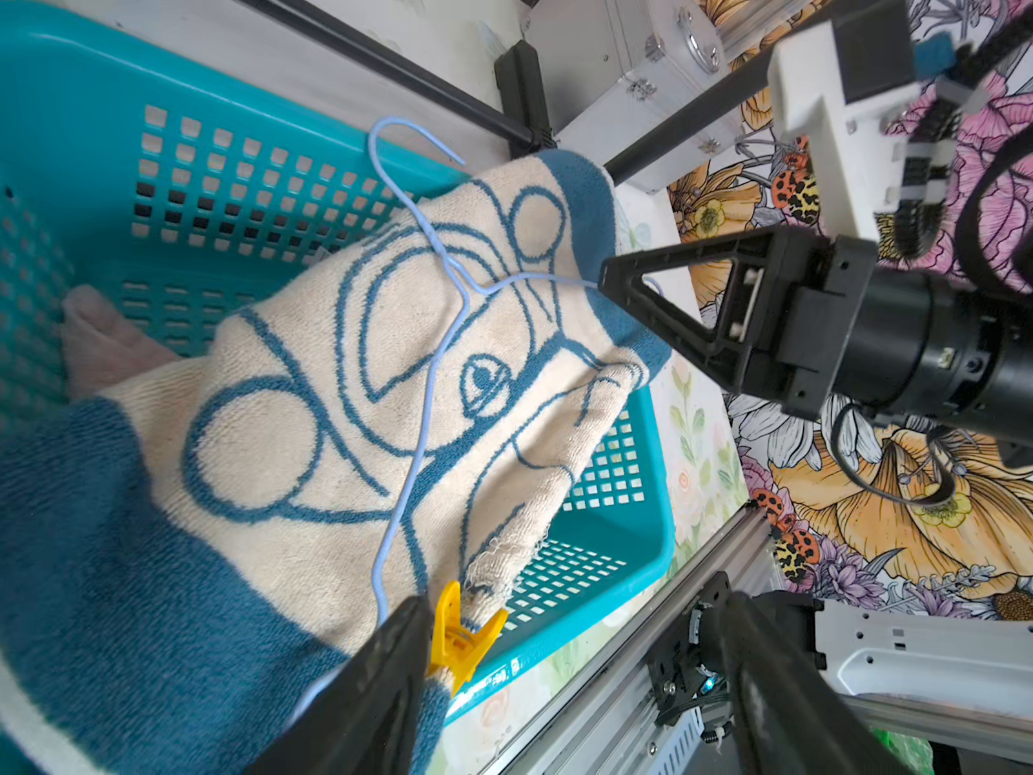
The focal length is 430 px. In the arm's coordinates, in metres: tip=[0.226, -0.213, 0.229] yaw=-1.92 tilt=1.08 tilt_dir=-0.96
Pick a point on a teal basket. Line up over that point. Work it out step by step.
Teal basket: pixel (109, 68)
Where the gripper would land: (356, 585)
Gap right in the picture ~ -0.111 m
Gap up in the picture ~ 0.165 m
Picture right, in the arm's axes = (cos(yaw), sin(yaw)) = (cos(-1.92), sin(-1.92)) = (-0.342, -0.940)
Picture up, in the arm's axes = (-sin(yaw), cos(yaw)) = (0.940, -0.342)
Move = gap right * picture right + gap up * picture up = -0.111 * (-0.342, -0.940) + 0.165 * (0.940, -0.342) = (0.193, 0.048) m
Target = tip + move = (0.226, -0.213) + (0.193, 0.048) = (0.419, -0.165) m
Length of the move = sqrt(0.193**2 + 0.048**2) = 0.199 m
Already lined up (within 0.02 m)? 0.199 >= 0.02, so no
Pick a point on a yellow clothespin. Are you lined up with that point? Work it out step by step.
Yellow clothespin: pixel (458, 637)
Where the gripper would land: (356, 585)
Gap right in the picture ~ 0.042 m
Gap up in the picture ~ -0.021 m
Picture right, in the arm's axes = (cos(yaw), sin(yaw)) = (cos(-1.92), sin(-1.92)) = (-0.342, -0.940)
Picture up, in the arm's axes = (-sin(yaw), cos(yaw)) = (0.940, -0.342)
Move = gap right * picture right + gap up * picture up = 0.042 * (-0.342, -0.940) + (-0.021) * (0.940, -0.342) = (-0.034, -0.032) m
Target = tip + move = (0.226, -0.213) + (-0.034, -0.032) = (0.192, -0.245) m
Length of the move = sqrt((-0.034)**2 + (-0.032)**2) = 0.047 m
Lined up (within 0.02 m)? 0.047 >= 0.02, so no
